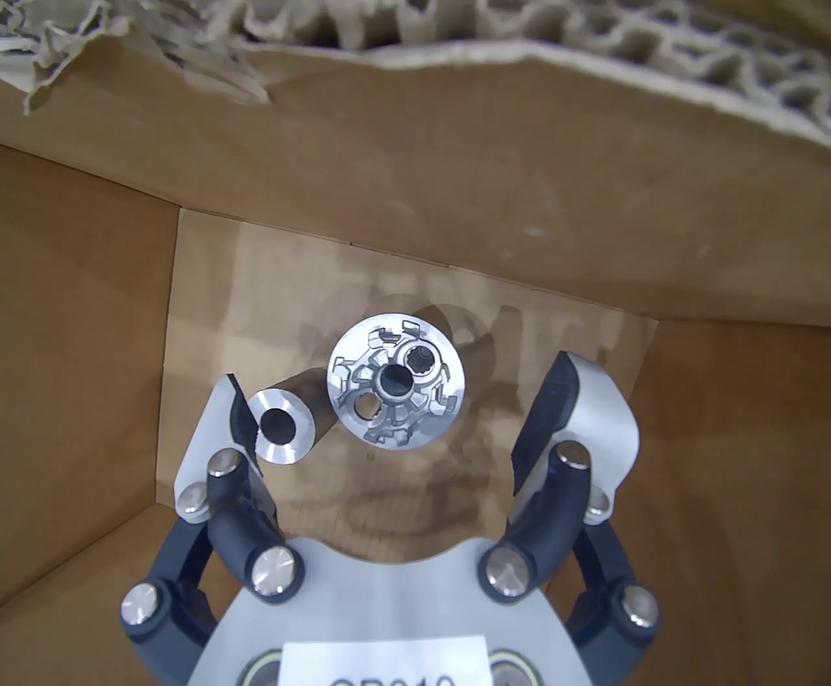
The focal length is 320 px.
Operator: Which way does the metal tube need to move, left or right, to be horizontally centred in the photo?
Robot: Right.
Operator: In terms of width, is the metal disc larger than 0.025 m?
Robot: Yes.
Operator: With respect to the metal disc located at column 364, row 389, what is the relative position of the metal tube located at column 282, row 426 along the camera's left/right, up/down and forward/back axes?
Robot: Left 0.04 m, down 0.02 m and forward 0.02 m.
